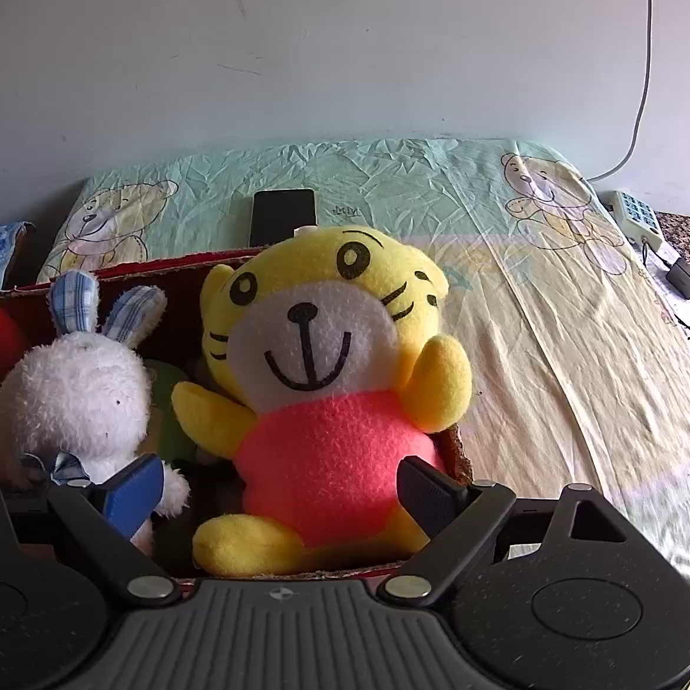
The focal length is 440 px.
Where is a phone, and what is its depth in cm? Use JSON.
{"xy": [283, 214], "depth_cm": 47.3}
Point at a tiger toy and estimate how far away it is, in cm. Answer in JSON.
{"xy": [330, 393], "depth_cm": 18.1}
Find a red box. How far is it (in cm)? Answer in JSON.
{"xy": [17, 299], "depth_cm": 26.6}
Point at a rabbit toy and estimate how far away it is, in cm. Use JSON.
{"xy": [76, 393], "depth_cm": 16.7}
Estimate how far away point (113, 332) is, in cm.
22.2
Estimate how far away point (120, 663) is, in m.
0.040
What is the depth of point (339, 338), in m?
0.181
